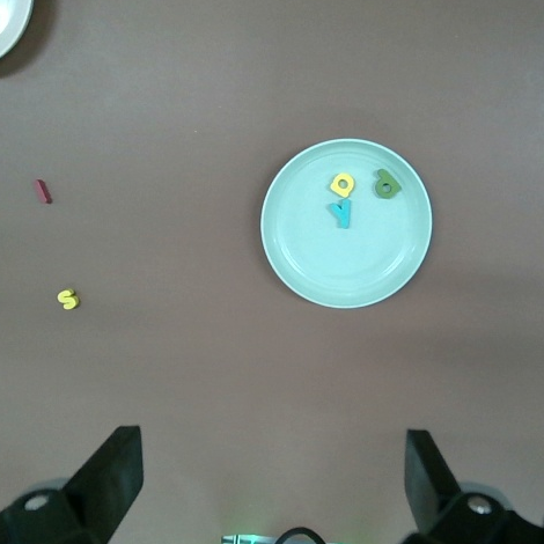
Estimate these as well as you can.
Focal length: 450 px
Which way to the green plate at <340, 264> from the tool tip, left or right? right
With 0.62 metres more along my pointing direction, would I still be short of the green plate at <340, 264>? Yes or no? No
